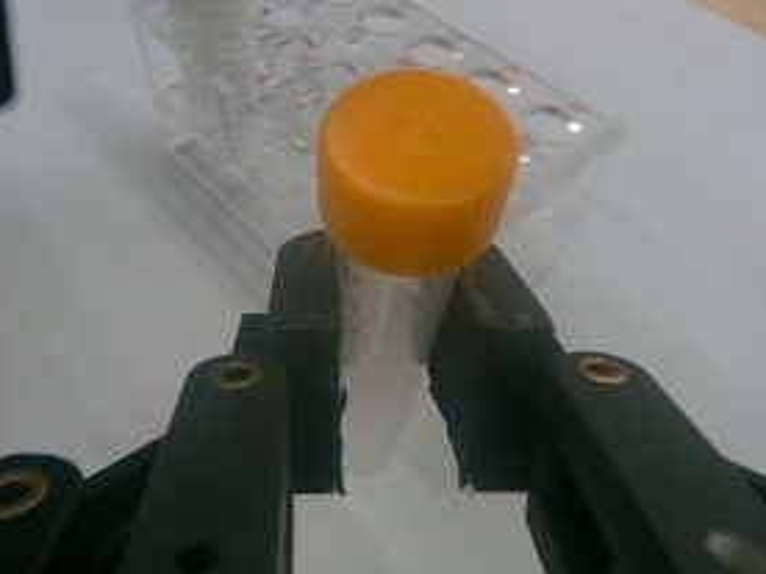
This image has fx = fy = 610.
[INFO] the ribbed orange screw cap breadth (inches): 0.8
